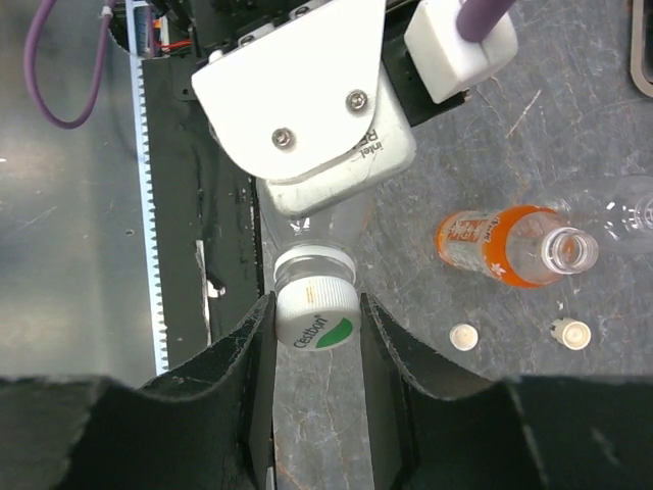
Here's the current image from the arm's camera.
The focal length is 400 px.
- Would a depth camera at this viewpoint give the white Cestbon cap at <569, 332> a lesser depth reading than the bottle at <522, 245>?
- no
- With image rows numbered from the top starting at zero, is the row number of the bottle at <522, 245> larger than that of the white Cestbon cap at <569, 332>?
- no
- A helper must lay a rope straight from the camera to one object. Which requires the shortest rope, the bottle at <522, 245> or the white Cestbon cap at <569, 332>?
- the bottle
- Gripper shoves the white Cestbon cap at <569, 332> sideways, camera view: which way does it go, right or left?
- right
